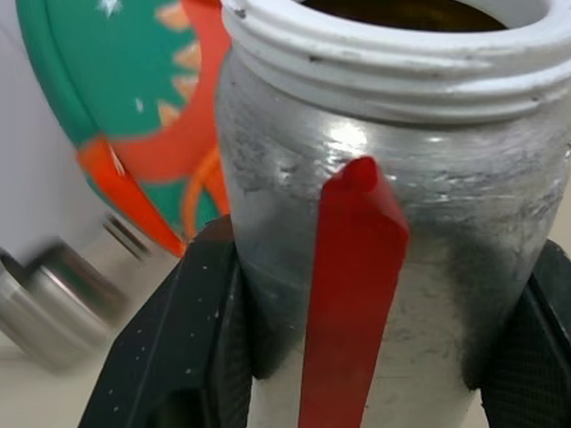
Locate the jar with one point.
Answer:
(391, 235)

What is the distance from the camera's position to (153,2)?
337 mm

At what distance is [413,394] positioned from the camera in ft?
0.236

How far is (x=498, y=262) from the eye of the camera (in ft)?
0.196

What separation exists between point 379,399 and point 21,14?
0.345 metres

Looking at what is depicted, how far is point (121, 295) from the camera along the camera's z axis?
0.442 m

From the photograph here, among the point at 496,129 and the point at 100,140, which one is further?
the point at 100,140

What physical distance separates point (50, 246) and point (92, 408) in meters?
0.408

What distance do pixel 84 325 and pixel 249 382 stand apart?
0.383 m

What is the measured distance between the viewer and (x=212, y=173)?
1.136 feet

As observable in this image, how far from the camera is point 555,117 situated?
0.056 metres

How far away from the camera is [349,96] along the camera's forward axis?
0.053 m

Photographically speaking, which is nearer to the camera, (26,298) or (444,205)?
(444,205)

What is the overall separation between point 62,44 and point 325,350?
0.326 metres

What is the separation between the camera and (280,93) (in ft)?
0.186

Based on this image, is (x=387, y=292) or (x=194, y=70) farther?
(x=194, y=70)

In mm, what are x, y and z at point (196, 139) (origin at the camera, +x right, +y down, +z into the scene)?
(-55, -47, 343)

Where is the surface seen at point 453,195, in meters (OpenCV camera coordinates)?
(0.017, -0.002, 0.054)
